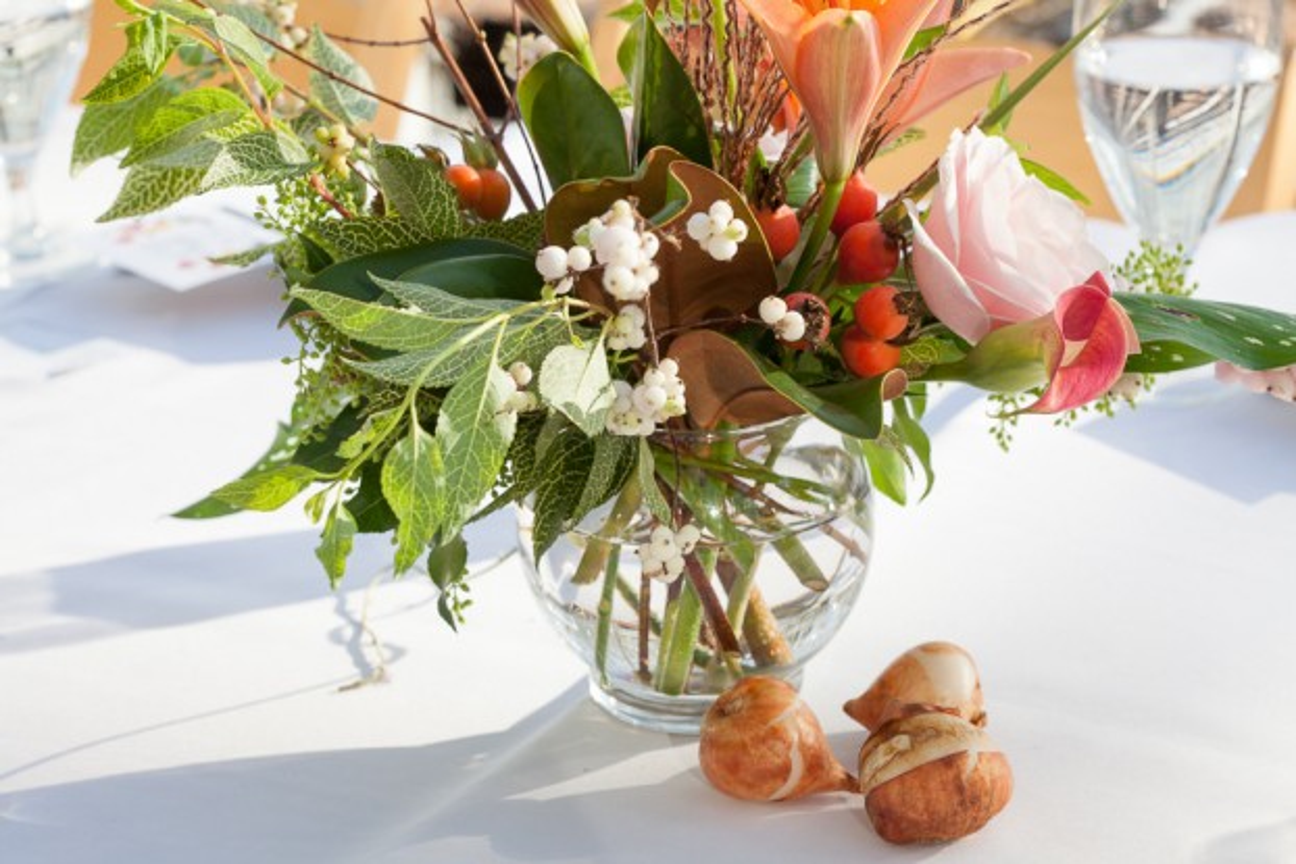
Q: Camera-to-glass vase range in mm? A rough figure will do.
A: 1210 millimeters.
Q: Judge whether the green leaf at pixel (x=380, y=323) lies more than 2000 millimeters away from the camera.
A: No.
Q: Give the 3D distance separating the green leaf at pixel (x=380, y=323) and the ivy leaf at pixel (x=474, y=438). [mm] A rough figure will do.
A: 60 millimeters.
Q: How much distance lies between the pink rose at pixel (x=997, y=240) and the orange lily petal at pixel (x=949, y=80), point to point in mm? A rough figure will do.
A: 103 millimeters.
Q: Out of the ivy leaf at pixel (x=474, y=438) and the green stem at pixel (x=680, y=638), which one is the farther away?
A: The green stem.
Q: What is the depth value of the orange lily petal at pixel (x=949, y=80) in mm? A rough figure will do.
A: 1145 millimeters.
